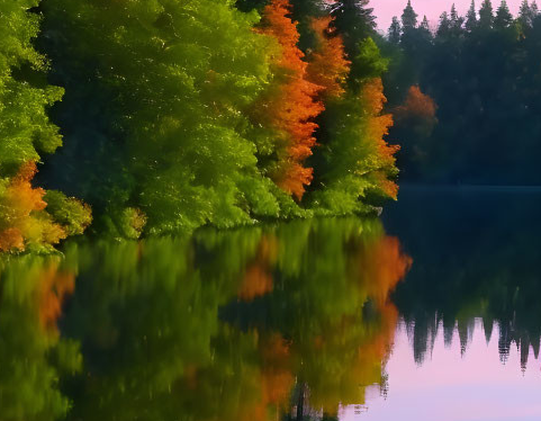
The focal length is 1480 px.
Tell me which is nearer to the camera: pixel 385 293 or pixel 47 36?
pixel 385 293

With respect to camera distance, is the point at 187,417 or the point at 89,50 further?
the point at 89,50

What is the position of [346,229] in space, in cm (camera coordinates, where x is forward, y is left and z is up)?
(6362, -326, -79)

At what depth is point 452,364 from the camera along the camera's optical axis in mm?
21910

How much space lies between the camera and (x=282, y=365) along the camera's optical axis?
791 inches

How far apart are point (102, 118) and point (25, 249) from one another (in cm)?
800

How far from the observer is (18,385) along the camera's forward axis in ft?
58.0

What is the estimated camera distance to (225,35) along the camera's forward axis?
179 feet

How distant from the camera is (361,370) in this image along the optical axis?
20.4 m

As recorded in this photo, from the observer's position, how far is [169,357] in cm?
2053

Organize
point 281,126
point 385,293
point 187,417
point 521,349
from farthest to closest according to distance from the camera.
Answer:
point 281,126 → point 385,293 → point 521,349 → point 187,417

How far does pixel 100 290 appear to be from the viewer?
99.4ft

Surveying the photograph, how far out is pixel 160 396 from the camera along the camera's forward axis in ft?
56.4

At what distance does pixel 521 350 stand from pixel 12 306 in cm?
922

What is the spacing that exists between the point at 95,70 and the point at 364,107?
28.3 m

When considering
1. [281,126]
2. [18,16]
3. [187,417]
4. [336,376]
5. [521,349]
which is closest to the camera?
[187,417]

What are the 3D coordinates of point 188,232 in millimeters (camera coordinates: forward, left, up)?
(56866, 3157, -842)

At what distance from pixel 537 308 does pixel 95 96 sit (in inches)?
908

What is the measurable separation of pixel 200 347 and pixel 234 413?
535 centimetres

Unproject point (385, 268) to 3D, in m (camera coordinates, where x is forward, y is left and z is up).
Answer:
(40.22, -3.09, -1.56)

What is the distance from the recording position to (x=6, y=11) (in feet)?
125

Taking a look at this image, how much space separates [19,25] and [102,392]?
2283cm

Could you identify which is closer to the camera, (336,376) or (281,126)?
(336,376)
